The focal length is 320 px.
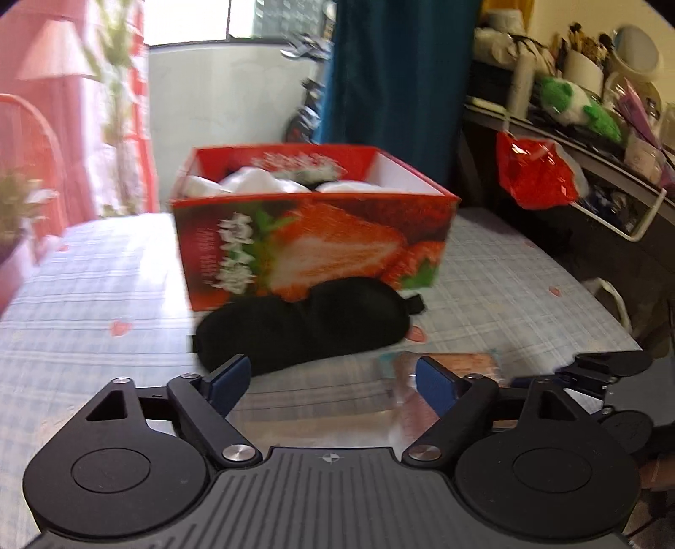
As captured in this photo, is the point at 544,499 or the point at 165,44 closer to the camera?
the point at 544,499

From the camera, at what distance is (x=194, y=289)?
0.30 metres

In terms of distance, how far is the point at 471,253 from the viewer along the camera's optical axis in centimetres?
49.6

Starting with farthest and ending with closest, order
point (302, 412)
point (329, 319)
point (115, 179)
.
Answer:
point (115, 179)
point (329, 319)
point (302, 412)

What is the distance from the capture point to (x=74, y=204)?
484mm

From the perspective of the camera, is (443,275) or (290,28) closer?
(443,275)

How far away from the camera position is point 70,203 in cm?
46.6

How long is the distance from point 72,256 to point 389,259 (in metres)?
0.48

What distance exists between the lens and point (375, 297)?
34.0 cm

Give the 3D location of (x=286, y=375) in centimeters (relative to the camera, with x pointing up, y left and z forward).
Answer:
(-8.1, 4.1, 27.4)

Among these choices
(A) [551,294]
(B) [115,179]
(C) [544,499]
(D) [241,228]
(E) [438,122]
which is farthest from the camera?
(B) [115,179]

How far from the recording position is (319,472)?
0.179 feet

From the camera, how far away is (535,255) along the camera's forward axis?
0.52 m

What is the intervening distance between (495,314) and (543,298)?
12.2 cm

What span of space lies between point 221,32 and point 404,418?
2244 millimetres

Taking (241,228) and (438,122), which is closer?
(241,228)

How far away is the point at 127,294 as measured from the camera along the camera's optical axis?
330 millimetres

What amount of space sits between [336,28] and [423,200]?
381mm

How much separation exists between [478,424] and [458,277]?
0.39m

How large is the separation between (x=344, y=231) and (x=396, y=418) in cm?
18.4

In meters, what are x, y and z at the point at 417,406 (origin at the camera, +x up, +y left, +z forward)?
(-0.103, -0.072, 0.247)

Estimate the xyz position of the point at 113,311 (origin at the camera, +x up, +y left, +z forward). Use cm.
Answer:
(-3.1, 25.6, 30.5)

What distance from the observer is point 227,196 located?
0.847ft
